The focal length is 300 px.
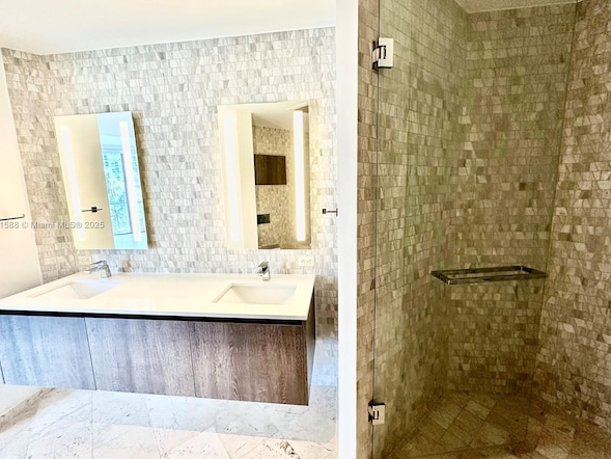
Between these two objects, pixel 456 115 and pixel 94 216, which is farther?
pixel 94 216

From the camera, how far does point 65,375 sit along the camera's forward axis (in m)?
1.84

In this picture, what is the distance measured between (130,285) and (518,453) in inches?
102

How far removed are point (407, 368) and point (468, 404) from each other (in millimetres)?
572

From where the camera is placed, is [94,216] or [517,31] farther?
[94,216]

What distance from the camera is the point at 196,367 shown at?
172cm

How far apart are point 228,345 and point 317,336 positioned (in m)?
0.79

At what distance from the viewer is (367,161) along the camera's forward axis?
137 centimetres

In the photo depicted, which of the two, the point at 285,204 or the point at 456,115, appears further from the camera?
the point at 285,204

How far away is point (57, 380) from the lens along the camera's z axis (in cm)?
185

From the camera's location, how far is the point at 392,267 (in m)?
1.57

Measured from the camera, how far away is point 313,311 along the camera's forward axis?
2087 mm

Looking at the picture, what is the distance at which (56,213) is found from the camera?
228 centimetres

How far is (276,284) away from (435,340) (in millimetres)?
1056

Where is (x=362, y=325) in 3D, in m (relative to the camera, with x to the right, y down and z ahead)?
(0.28, 0.47, 1.48)

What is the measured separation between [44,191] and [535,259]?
3408 millimetres

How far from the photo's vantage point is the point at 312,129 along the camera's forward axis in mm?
2011

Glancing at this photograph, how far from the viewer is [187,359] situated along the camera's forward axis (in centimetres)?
172

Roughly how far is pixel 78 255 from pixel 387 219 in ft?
7.77

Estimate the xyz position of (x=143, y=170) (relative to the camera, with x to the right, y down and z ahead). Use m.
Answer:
(-1.18, -0.43, 2.19)

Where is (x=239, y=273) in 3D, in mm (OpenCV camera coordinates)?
(-495, 328, 2253)
